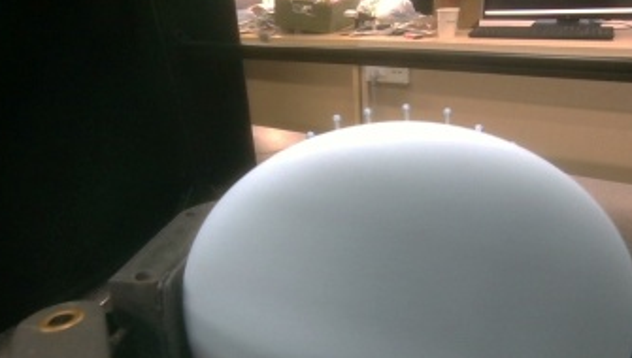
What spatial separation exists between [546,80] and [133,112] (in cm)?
130.0

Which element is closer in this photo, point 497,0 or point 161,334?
point 161,334

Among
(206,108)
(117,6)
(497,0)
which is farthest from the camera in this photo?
(497,0)

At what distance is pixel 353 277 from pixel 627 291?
0.149 ft

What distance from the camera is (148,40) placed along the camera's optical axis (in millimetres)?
1287

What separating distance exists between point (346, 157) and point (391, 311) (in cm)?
2.6

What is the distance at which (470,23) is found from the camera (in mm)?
1583

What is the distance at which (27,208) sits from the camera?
1133 mm

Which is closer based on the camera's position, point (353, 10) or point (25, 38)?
point (25, 38)

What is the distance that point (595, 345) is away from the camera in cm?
6.2

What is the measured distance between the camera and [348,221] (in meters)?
0.07

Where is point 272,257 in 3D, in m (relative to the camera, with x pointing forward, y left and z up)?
(0.067, 0.007, -0.013)

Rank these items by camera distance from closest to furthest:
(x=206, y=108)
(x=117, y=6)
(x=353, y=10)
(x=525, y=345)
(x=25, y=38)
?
(x=525, y=345)
(x=25, y=38)
(x=117, y=6)
(x=206, y=108)
(x=353, y=10)

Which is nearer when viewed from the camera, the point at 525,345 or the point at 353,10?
the point at 525,345

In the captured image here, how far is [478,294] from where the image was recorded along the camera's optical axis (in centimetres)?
6.1

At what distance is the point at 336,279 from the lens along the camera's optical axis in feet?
0.21

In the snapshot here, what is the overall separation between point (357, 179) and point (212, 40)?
1321mm

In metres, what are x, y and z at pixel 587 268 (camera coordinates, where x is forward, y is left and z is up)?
(0.062, -0.043, -0.014)

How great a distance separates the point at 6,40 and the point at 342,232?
1269 millimetres

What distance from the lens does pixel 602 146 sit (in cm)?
125.7

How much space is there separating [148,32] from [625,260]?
1.41 m

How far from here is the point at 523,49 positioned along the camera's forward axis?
863mm

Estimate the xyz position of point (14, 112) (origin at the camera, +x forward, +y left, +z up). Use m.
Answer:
(1.074, 0.752, 0.166)
